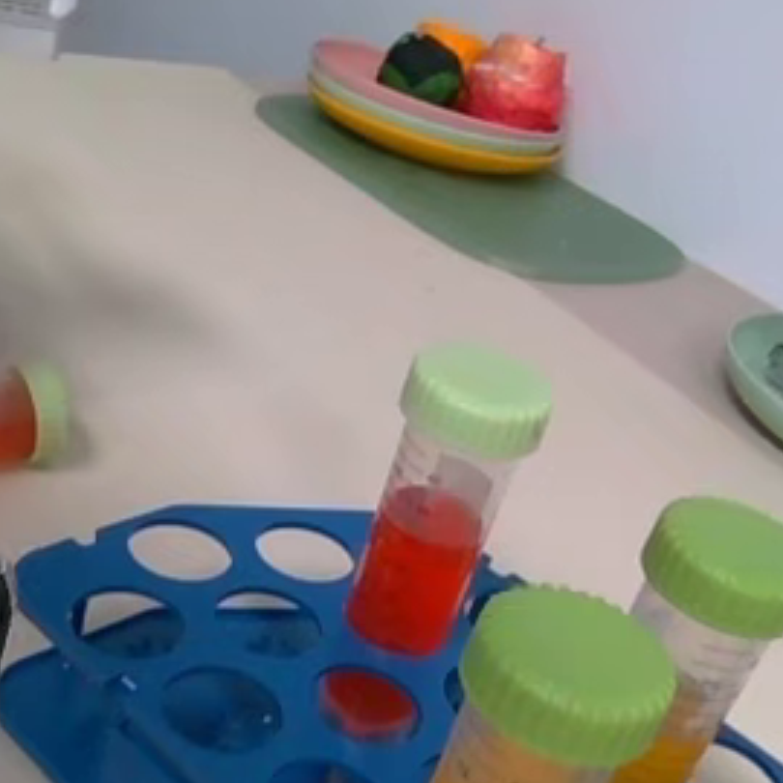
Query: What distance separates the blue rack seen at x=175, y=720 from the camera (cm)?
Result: 26.7
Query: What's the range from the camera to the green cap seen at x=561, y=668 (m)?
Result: 0.182
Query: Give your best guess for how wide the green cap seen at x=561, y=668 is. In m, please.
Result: 0.031
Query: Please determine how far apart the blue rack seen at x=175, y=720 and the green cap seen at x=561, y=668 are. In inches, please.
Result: 4.4
